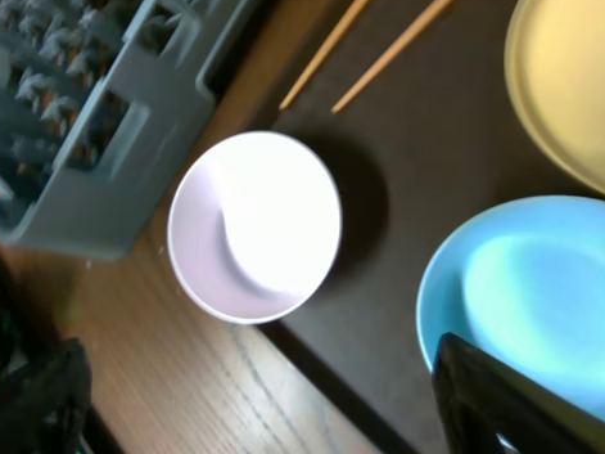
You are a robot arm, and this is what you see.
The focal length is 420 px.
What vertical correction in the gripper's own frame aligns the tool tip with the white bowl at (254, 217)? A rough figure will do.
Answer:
2 in down
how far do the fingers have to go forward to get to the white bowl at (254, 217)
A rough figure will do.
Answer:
8 in
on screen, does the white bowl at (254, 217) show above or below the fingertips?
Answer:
above
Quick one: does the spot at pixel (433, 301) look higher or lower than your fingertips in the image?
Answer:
higher
